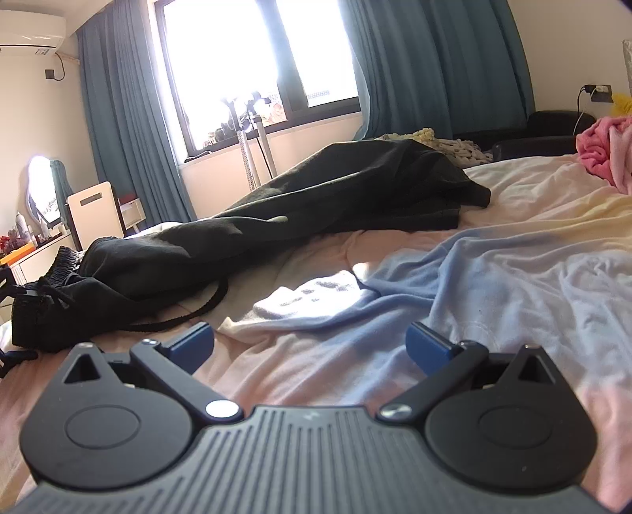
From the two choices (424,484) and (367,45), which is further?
(367,45)

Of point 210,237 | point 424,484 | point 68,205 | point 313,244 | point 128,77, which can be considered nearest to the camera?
point 424,484

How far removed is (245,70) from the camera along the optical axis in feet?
5.495

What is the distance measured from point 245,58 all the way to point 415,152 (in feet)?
5.634

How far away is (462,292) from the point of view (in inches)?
9.00

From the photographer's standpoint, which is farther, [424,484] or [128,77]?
[128,77]

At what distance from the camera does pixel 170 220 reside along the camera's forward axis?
1843 mm

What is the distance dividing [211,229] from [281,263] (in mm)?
106

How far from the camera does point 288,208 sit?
1.337ft

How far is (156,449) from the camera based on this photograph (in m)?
0.040

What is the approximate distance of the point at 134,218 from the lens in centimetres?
171.8

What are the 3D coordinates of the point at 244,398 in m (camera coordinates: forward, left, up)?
(0.191, 0.047, -0.104)

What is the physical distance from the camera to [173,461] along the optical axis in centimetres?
3.9

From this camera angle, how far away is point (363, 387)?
0.584 ft

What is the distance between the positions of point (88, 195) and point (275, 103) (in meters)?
1.257

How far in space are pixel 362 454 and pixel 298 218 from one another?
376 mm

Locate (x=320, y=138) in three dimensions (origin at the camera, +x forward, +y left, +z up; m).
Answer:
(1.666, -0.065, 0.692)

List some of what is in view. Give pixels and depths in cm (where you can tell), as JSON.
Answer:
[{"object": "bed", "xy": [533, 221]}, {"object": "desk", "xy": [35, 253]}, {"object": "pink cloth", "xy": [604, 146]}, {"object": "metal stand", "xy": [245, 154], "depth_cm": 141.0}]
